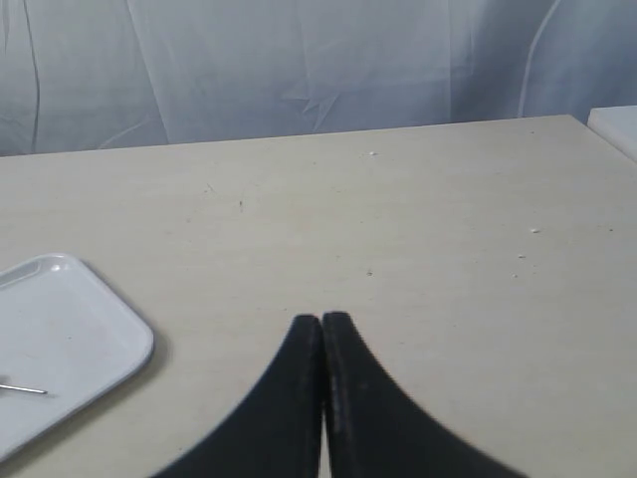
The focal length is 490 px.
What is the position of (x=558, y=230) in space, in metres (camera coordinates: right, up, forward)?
(0.223, -0.011, 0.456)

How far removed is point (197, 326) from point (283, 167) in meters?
0.272

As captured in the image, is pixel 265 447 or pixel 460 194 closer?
pixel 265 447

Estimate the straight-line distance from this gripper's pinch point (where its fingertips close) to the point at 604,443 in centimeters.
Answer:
24.8

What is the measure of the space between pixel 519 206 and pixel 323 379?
17.59 inches

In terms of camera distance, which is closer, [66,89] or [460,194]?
[460,194]

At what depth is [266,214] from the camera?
514 millimetres

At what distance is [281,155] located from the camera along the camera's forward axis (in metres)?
0.635

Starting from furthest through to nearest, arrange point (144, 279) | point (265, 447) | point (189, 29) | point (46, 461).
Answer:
point (189, 29) → point (144, 279) → point (46, 461) → point (265, 447)

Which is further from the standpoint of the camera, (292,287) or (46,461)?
(292,287)

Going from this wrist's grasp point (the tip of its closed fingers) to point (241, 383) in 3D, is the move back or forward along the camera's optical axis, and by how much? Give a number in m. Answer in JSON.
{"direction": "forward", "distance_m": 0.212}

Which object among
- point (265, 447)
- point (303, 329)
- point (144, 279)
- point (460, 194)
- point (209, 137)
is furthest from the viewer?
point (209, 137)

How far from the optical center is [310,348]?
0.097m

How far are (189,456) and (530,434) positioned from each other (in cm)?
28.2

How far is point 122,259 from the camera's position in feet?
1.509

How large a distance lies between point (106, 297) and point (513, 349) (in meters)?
0.317

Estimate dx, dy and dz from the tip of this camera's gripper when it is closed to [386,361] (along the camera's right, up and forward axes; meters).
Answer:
(0.047, -0.066, 0.220)

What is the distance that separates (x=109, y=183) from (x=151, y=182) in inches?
2.02

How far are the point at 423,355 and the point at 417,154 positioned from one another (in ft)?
1.064

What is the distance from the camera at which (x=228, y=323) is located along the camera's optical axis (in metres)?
0.381

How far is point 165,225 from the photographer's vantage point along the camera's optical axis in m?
0.506

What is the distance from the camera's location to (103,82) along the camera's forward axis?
80.5cm

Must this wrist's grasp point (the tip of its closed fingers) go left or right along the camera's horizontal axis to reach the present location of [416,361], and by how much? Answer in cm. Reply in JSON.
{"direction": "right", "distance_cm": 6.7}

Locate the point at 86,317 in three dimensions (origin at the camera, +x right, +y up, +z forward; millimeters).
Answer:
(-185, -79, 395)

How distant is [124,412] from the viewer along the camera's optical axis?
0.319 metres

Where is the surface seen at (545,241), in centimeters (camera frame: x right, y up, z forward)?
(20.5, -2.1, 44.3)

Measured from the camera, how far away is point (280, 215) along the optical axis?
0.510 m
